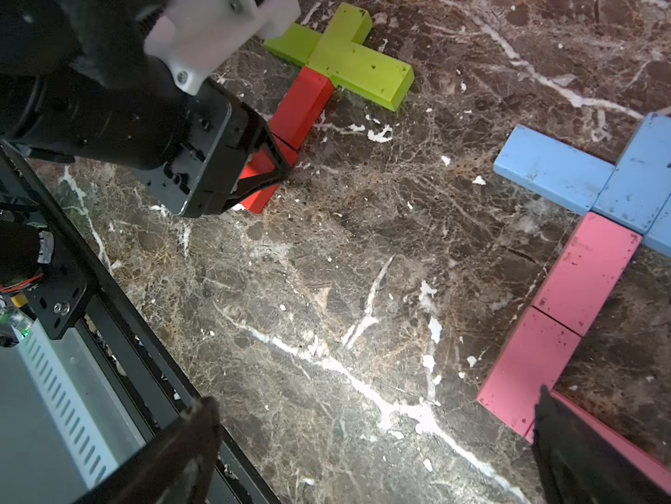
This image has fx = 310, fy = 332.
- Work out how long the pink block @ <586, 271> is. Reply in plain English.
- It comes to about 2.4 in.
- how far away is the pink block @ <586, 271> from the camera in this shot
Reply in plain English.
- 6.9 in or so.
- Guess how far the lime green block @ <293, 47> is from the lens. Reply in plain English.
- I'd say 10.9 in.
